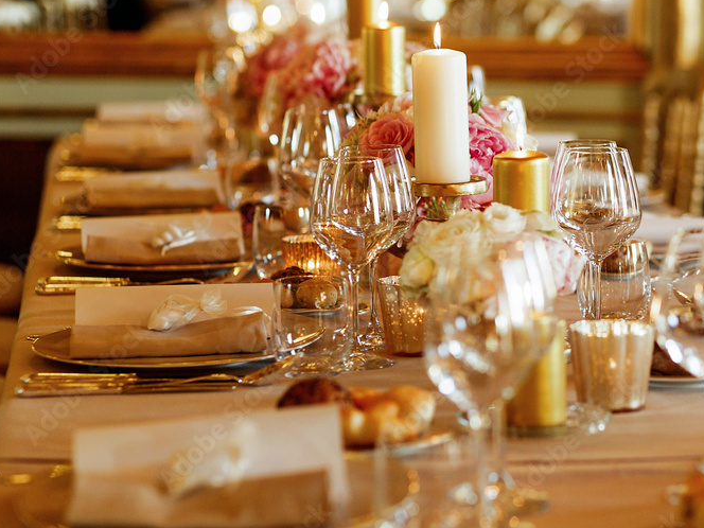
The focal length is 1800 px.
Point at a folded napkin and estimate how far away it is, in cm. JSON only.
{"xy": [212, 473], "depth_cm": 128.3}
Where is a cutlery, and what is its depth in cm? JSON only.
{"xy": [139, 383], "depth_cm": 160.9}
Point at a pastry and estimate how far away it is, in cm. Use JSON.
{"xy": [369, 409], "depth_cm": 142.5}
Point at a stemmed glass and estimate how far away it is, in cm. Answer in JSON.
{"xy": [489, 346], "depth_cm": 128.7}
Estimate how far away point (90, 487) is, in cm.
126.9
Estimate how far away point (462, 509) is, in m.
1.311
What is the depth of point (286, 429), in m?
1.312
